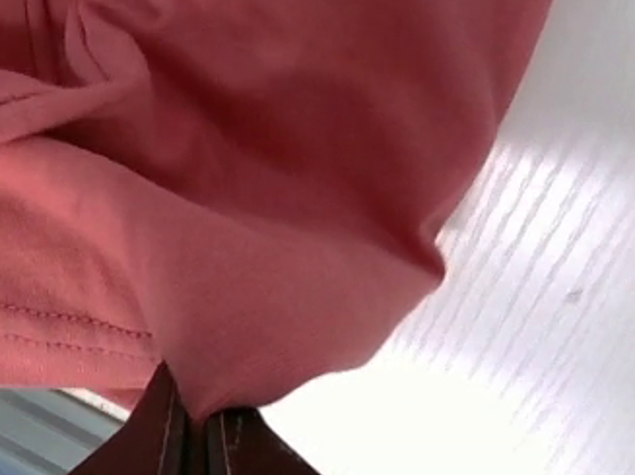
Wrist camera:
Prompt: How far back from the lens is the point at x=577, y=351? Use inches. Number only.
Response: 8.8

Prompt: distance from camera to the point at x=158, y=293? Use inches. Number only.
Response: 5.3

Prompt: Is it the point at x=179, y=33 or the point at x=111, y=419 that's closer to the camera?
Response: point at x=179, y=33

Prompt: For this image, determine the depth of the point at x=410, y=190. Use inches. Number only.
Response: 7.9

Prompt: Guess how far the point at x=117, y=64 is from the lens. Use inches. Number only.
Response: 7.8

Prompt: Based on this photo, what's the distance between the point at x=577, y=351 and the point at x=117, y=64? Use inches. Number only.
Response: 5.9

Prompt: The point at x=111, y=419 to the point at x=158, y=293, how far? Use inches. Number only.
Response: 7.1

